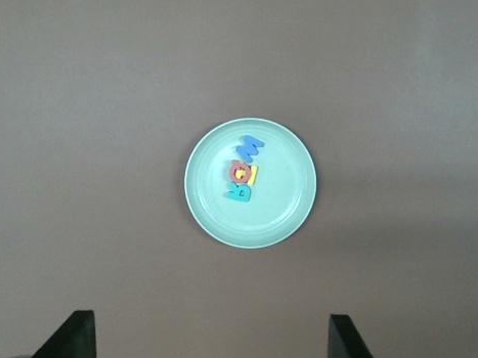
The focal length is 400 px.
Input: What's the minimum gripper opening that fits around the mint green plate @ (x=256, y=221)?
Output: I'd estimate 19.8 centimetres.
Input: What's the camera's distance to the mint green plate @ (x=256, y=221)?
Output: 62.6 centimetres from the camera.
